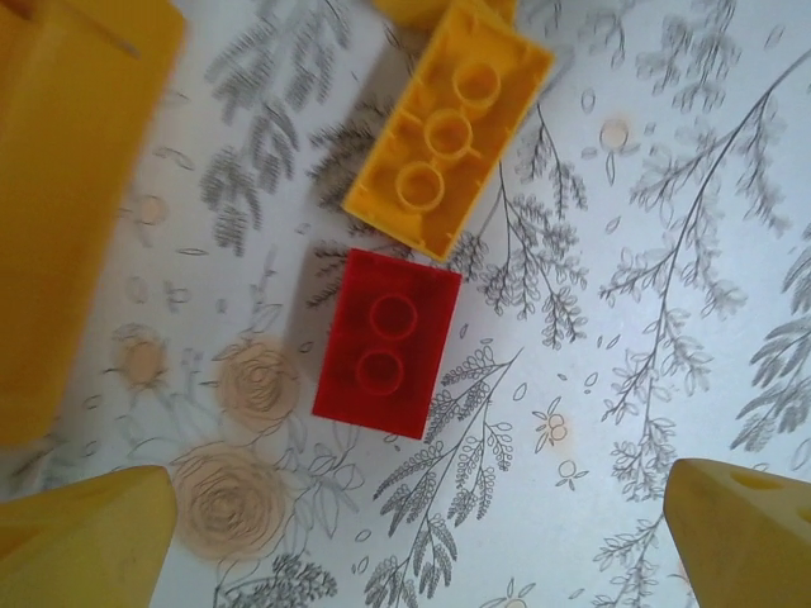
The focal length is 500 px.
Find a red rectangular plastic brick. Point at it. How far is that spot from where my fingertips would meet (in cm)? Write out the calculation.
Where the fingertips would meet: at (419, 485), depth: about 9.4 cm
Red rectangular plastic brick: at (395, 303), depth: about 13.8 cm
Forward = object depth - fingertip depth = 13.8 - 9.4 = 4.4 cm
Right of the fingertips: about -0.6 cm
Down from the fingertips: about -3.5 cm
Straight-line distance = sqrt(forward^2 + right^2 + down^2) = sqrt(4.4^2 + (-0.6)^2 + (-3.5)^2) = 5.7 cm
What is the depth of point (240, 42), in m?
0.152
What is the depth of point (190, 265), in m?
0.157
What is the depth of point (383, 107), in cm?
15.4
